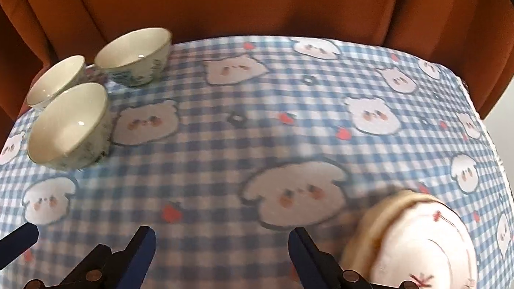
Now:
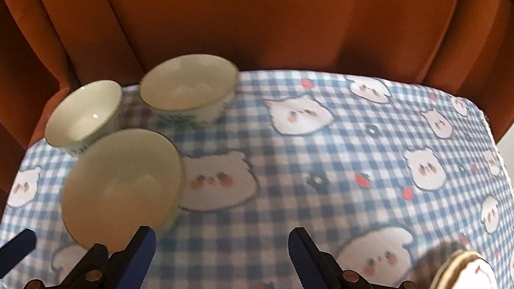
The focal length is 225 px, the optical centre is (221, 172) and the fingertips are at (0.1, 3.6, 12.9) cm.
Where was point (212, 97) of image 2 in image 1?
[145, 56]
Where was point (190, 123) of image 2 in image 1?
[130, 79]
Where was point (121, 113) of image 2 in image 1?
[83, 78]
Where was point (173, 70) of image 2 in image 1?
[125, 42]
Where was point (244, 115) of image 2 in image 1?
[183, 73]
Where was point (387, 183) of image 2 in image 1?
[318, 123]
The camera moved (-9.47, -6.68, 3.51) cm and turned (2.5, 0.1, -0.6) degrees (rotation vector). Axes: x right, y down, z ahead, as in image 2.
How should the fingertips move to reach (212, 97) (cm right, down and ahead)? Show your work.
In image 1: (145, 56)
Lens distortion: too large to triangulate
Estimated depth ≈ 29.3 cm
Right of the camera ≈ -1.2 cm
Down from the camera ≈ -10.1 cm
From the fingertips = (right, down, depth) - fingertips = (-1.2, -10.1, 29.3) - (0.1, 3.6, 12.9) = (-1.3, -13.7, 16.4) cm
Between the fingers? no
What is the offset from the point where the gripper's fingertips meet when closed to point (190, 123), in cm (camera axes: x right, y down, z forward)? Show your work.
In image 1: (130, 79)
Lens distortion: too large to triangulate
Estimated depth ≈ 25.7 cm
Right of the camera = (x - centre x) × depth / focal length = (190 - 221) × 25.7 / 225 = -3.5 cm
Down from the camera = (y - centre y) × depth / focal length = (123 - 172) × 25.7 / 225 = -5.6 cm
From the fingertips = (right, down, depth) - fingertips = (-3.5, -5.6, 25.7) - (0.1, 3.6, 12.9) = (-3.6, -9.2, 12.8) cm
Between the fingers? no
